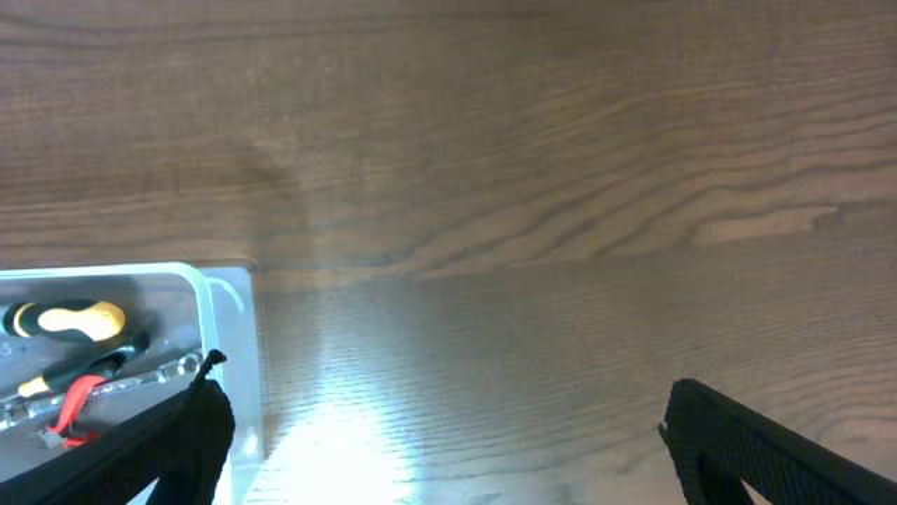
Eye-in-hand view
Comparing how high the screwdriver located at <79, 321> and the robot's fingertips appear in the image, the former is higher.
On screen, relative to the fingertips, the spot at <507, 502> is lower.
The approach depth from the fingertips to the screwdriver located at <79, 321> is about 194 mm.
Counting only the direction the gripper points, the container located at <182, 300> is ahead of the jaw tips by 227 mm.
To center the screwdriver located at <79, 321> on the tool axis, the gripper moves 259 mm left and 106 mm down.
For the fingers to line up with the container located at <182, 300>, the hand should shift 203 mm left.
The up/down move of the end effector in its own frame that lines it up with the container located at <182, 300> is 109 mm down.
